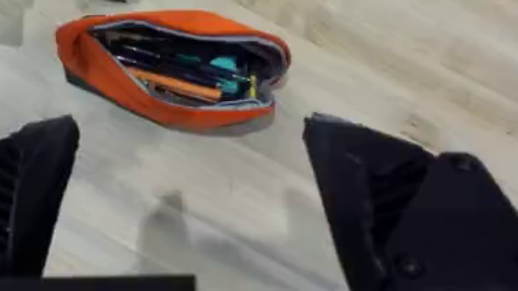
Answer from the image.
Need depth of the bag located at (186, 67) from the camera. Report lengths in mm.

504 millimeters

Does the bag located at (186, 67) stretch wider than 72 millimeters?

yes

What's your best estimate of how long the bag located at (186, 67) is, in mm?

217 millimeters

